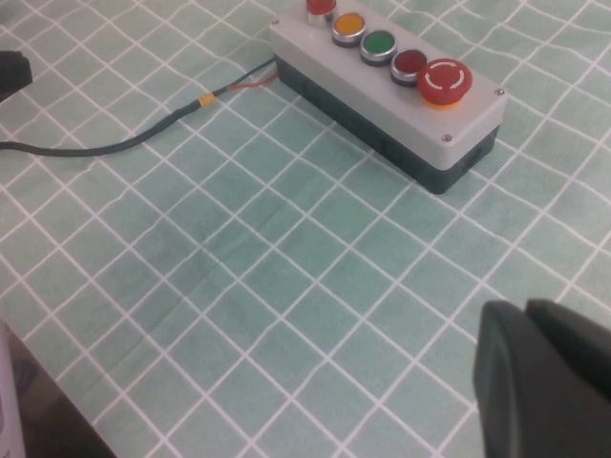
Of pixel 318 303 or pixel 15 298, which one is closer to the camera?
pixel 318 303

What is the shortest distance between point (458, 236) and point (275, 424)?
0.653 ft

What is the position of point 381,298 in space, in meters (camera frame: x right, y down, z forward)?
(0.063, 0.047, 0.433)

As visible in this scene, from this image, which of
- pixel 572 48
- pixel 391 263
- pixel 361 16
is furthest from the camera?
pixel 572 48

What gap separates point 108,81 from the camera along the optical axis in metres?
0.585

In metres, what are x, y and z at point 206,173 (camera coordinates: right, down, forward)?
(-0.081, -0.055, 0.512)

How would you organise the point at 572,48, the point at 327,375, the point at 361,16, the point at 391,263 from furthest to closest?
1. the point at 572,48
2. the point at 361,16
3. the point at 391,263
4. the point at 327,375

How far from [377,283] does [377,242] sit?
0.036 metres

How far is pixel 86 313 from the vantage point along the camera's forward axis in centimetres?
45.7

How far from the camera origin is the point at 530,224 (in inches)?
17.69

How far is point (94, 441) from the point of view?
410 mm

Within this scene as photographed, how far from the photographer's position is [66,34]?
62.9 cm

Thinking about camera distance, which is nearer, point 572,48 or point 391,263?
point 391,263

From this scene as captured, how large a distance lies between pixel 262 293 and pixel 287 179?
0.354ft

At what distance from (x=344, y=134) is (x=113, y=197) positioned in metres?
0.212

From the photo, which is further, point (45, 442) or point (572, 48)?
point (572, 48)

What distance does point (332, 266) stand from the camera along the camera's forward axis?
45.1 cm

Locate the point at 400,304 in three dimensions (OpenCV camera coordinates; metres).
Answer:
(0.076, 0.052, 0.429)

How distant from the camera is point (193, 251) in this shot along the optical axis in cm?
47.3

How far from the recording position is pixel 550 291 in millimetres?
421

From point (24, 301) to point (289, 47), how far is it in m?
0.305

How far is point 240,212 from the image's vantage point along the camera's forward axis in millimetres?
487

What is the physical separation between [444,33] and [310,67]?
15.7 cm
